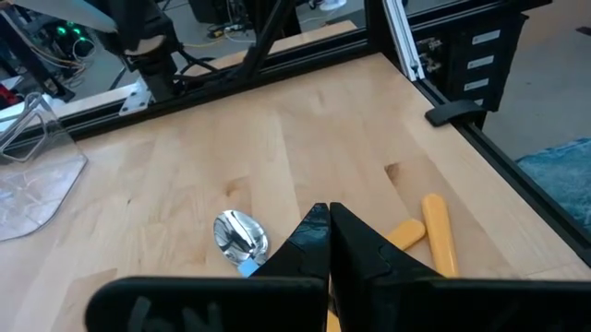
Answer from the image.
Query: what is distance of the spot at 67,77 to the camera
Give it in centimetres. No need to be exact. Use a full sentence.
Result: Looking through the camera, the spot at 67,77 is about 334 centimetres away.
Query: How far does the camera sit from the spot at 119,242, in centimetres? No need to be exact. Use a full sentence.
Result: Seen from the camera, the spot at 119,242 lies at a depth of 32 centimetres.
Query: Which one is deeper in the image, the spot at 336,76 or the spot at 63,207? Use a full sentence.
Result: Between the spot at 63,207 and the spot at 336,76, the more distant from the lens is the spot at 336,76.
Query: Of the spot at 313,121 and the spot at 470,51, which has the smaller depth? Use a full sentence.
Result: Of the spot at 313,121 and the spot at 470,51, the one in front from the camera's view is the spot at 313,121.
